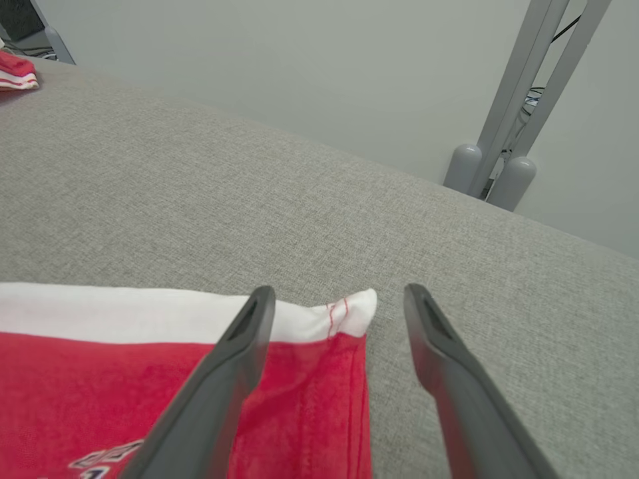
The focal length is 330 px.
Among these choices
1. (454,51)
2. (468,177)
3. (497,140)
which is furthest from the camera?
(468,177)

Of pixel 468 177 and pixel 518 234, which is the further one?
pixel 468 177

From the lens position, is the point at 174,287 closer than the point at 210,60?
Yes

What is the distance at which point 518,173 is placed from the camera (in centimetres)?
44.5

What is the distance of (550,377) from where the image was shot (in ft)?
0.434

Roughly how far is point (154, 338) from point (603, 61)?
18.31 inches

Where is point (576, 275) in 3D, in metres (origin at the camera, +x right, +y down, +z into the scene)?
(0.143, 0.020, 0.175)

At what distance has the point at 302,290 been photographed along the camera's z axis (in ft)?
0.522

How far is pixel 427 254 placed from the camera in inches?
7.04

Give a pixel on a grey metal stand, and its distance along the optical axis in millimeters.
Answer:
(516, 181), 451 millimeters

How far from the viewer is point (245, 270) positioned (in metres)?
0.167

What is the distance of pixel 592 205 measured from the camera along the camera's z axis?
1.386ft

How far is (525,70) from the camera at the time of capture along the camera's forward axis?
1.207 ft

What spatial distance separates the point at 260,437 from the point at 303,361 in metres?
0.032

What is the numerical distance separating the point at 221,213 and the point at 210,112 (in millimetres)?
129

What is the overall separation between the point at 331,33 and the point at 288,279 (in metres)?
0.421

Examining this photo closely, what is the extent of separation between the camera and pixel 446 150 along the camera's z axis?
1.576 feet

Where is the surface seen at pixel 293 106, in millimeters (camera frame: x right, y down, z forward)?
(-45, -225, 578)
